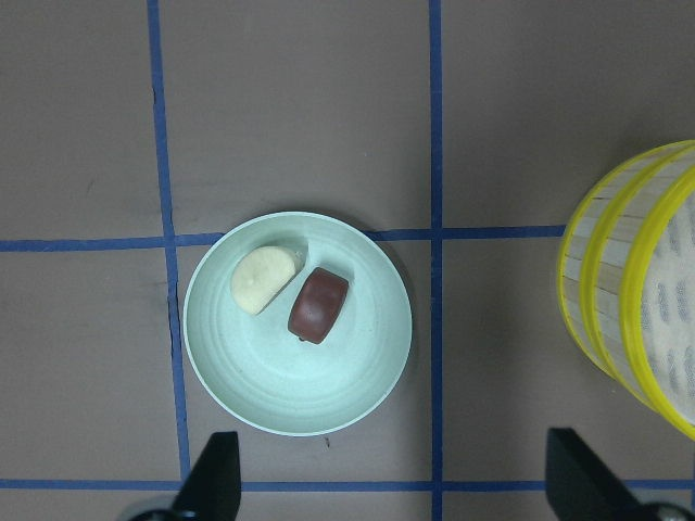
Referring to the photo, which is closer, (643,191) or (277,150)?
(643,191)

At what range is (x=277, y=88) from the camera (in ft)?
1.433

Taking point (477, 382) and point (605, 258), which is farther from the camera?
point (477, 382)

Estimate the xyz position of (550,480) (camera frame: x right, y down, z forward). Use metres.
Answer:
(0.057, 0.063, 0.144)

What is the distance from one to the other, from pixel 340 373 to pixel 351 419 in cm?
4.1

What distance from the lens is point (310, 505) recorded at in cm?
48.3

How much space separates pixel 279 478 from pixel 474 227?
298 millimetres

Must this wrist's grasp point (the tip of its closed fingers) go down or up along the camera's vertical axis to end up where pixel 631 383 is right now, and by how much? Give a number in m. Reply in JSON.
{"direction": "down", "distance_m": 0.031}

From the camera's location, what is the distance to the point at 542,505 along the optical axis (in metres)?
0.473

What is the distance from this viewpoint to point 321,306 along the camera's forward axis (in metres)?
0.416

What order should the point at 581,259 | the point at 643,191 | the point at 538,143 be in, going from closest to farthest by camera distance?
the point at 643,191
the point at 581,259
the point at 538,143

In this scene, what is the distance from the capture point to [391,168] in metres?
0.441

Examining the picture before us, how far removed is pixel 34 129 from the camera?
1.478 ft

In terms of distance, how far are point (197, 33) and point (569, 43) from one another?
0.317m

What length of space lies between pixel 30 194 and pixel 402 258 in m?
0.343

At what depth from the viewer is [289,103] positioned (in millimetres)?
438

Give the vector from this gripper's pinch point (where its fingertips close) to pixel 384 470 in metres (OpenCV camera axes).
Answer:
(0.020, 0.139, 0.315)

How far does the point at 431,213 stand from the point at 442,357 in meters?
0.132

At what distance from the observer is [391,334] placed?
1.468ft

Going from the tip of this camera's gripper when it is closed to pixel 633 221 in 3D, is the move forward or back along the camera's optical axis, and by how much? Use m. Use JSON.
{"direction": "forward", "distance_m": 0.188}

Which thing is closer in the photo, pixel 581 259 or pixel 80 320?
pixel 581 259

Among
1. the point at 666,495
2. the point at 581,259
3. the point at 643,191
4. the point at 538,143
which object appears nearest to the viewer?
the point at 643,191

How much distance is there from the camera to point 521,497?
1.550ft

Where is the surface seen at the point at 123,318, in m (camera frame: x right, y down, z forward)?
(-0.211, 0.052, 0.469)

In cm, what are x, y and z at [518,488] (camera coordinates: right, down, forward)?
(15.7, 21.2, 47.1)

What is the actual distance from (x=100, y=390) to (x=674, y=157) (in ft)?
1.700

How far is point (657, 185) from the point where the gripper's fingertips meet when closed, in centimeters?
29.0
